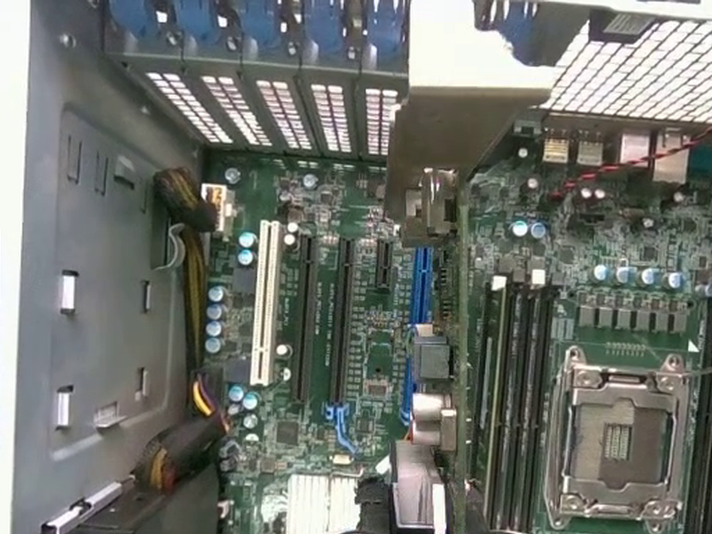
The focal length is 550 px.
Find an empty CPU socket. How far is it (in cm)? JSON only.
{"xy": [618, 438], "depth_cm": 30.2}
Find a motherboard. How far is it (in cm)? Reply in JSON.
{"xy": [320, 349], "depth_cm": 29.8}
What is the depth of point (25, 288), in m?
0.16
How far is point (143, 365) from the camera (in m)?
0.24
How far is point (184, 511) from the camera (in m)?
0.23
